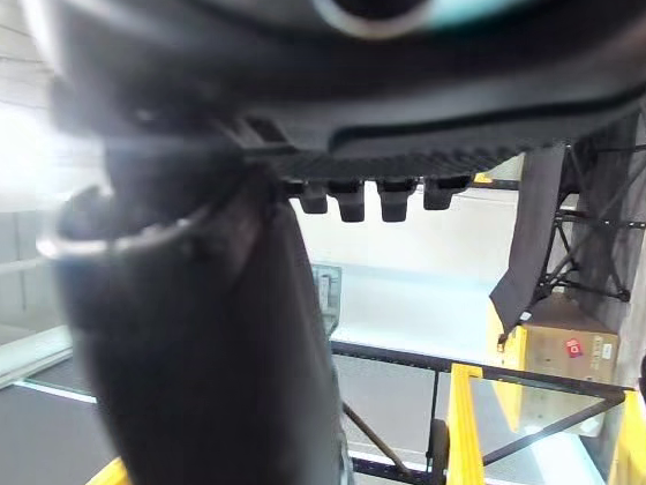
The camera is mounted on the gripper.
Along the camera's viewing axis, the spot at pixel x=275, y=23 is 4.9 cm out.
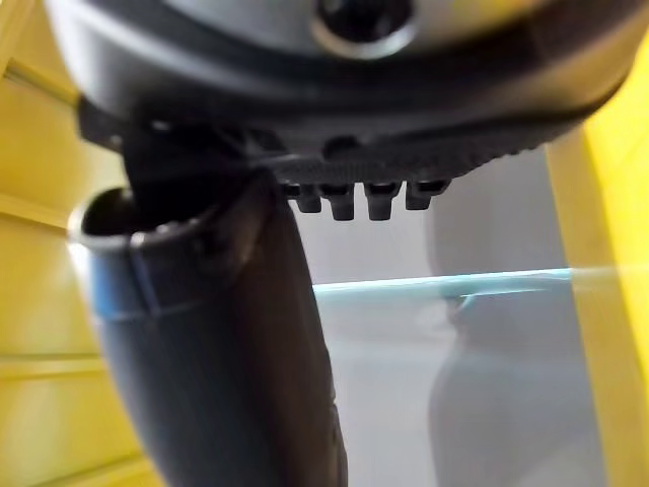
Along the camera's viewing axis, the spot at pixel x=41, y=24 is 13.4 cm out.
